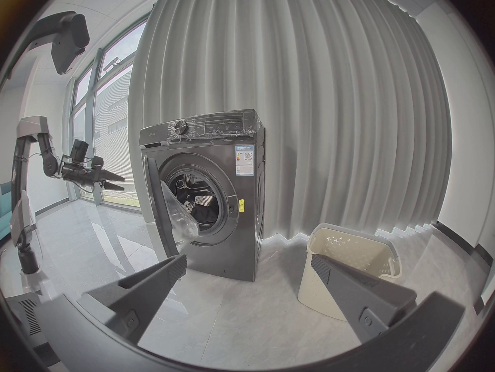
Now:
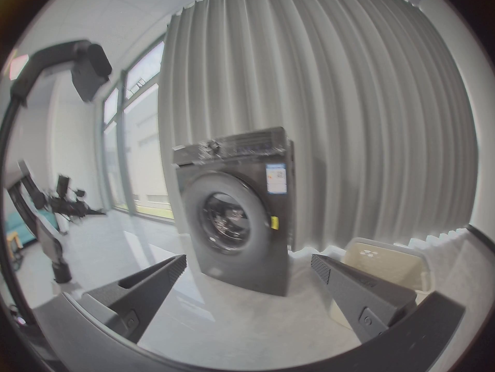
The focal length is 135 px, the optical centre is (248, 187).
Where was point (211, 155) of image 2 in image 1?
[179, 134]
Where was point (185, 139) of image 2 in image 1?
[155, 122]
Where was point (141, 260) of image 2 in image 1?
[108, 251]
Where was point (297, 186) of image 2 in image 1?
[266, 172]
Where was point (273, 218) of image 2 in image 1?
[240, 201]
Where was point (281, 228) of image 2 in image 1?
[248, 211]
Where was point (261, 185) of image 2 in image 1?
[229, 167]
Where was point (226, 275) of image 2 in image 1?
[194, 262]
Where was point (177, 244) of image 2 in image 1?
[144, 234]
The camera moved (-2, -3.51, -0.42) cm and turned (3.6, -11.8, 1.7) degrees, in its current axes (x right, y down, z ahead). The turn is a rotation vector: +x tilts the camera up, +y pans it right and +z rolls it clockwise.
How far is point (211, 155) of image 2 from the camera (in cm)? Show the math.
Match in image 1: (179, 134)
Lens distortion: too large to triangulate
Depth by eye ≈ 54.8 cm
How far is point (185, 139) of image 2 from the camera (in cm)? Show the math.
Match in image 1: (155, 122)
Lens distortion: too large to triangulate
Depth by eye ≈ 110.3 cm
